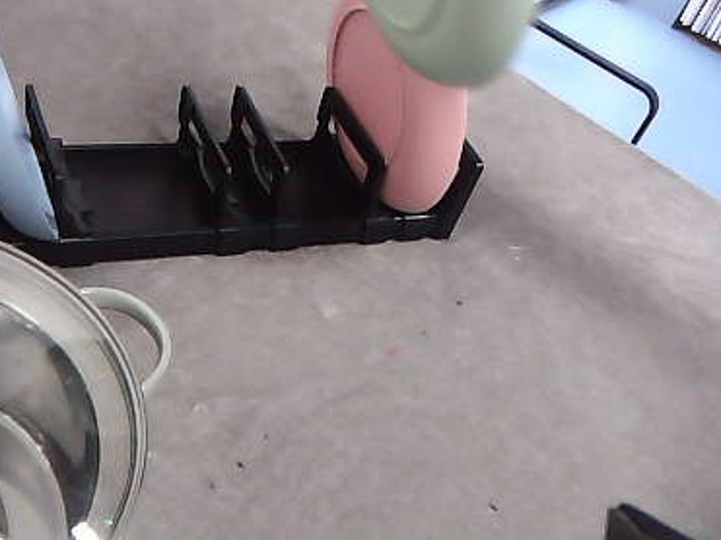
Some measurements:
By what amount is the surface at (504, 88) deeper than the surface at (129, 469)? 646 mm farther.
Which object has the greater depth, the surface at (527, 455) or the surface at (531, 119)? I think the surface at (531, 119).
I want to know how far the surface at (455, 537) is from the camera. Estimated at 542 mm.
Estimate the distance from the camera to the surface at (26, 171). It's 516 mm away.
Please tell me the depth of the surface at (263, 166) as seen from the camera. 716 mm, roughly.
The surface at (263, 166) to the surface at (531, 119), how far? It's about 376 mm.
